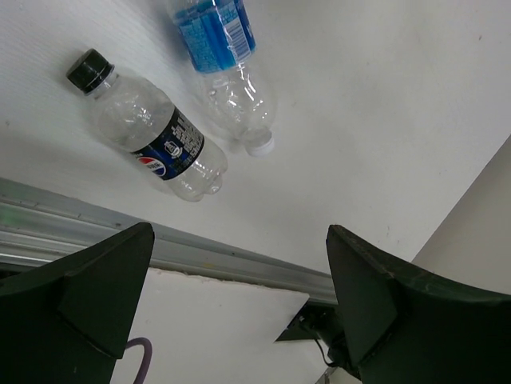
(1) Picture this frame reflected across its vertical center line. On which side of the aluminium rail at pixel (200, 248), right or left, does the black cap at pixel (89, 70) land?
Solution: right
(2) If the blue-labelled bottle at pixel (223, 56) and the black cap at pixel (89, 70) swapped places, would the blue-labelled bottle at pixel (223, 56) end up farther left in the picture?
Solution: yes
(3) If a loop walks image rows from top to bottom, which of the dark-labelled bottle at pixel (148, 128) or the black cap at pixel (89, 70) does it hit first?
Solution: the black cap
